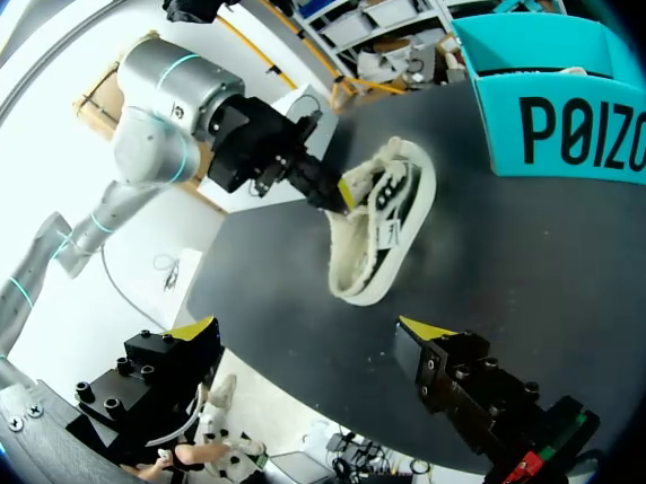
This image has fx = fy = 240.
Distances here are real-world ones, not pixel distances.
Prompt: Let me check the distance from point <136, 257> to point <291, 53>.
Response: 206.7 cm

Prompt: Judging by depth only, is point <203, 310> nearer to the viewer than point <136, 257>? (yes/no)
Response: Yes

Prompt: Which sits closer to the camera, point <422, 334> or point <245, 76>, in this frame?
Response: Point <422, 334>

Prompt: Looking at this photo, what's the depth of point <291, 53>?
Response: 164.6 cm

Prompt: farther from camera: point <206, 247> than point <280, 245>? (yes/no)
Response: Yes

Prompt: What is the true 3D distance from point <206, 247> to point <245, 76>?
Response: 143.4 cm

